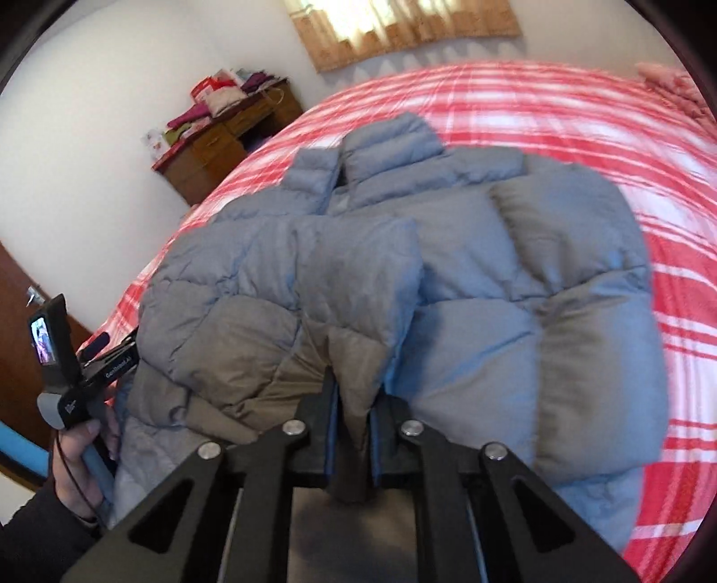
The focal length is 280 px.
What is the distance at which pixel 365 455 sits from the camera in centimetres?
9.2

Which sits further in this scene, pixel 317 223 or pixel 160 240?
pixel 160 240

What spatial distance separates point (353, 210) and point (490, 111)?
31.1cm

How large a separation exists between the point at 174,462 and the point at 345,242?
7.34 inches

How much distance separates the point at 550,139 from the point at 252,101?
2.047 m

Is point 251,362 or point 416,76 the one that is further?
point 416,76

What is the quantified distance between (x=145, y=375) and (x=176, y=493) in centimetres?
19.0

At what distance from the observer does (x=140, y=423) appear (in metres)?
0.181

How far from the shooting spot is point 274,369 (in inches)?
5.58

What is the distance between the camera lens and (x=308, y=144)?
19.18 inches

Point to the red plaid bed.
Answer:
(681, 314)

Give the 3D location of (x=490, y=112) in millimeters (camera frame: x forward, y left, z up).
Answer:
(298, -212, 291)

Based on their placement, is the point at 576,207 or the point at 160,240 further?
the point at 160,240

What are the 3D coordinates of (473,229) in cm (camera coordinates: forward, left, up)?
(14.3, -7.1, 4.4)

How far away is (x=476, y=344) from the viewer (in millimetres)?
104

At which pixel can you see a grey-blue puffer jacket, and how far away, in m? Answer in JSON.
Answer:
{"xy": [471, 278], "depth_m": 0.125}

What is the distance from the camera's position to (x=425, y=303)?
0.435 ft

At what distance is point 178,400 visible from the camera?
0.161 metres

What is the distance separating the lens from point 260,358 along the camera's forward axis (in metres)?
0.146
